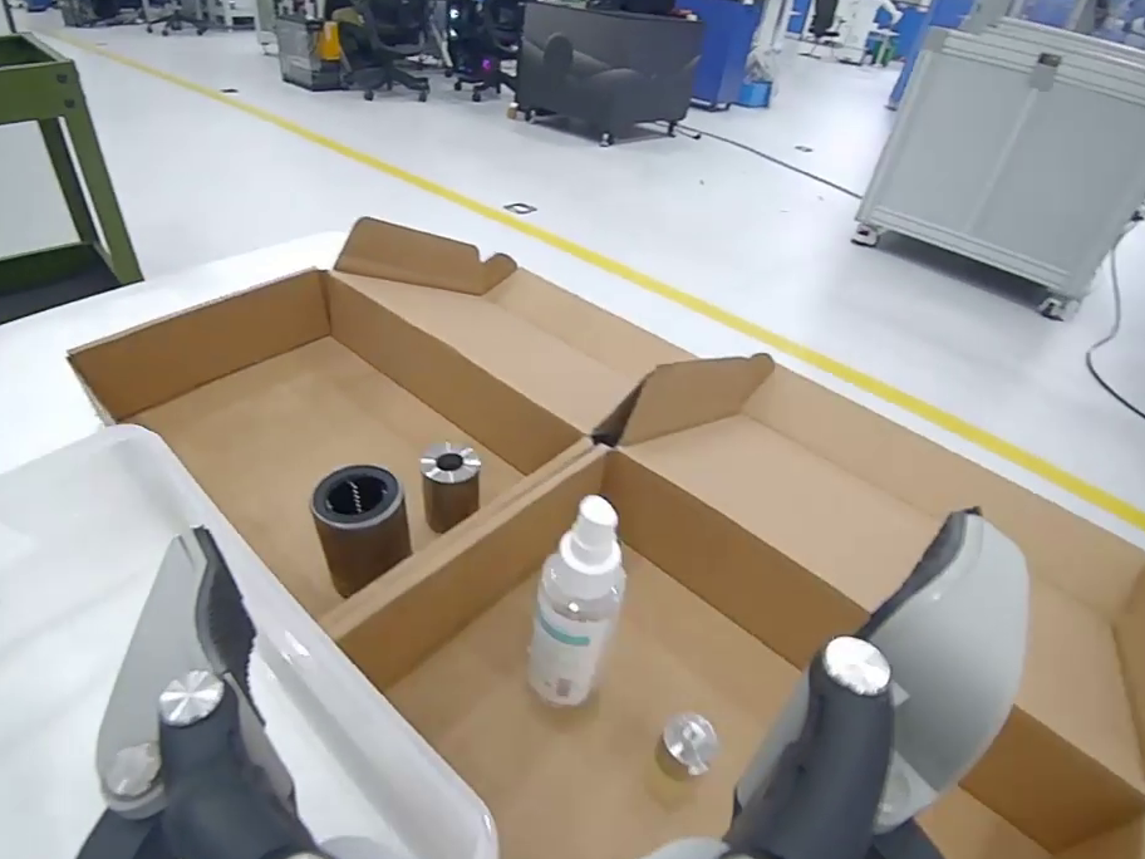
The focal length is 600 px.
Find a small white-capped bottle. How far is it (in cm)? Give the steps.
Pixel: (579, 589)
Edges: (538, 591), (618, 611)
Span in the image = √((618 − 538)² + (611 − 591)²) = 82 px
True span ≈ 3.8 cm
Depth = focal length × true span / span in the image = 600 × 3.8 / 82 = 27.8 cm
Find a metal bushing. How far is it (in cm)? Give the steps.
Pixel: (362, 520)
Edges: (320, 539), (406, 515)
Span in the image = √((406 − 320)² + (539 − 515)²) = 89 px
True span ≈ 4.7 cm
Depth = focal length × true span / span in the image = 600 × 4.7 / 89 = 31.7 cm
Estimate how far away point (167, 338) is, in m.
0.460
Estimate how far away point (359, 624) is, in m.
0.284
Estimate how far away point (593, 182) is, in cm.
282.8
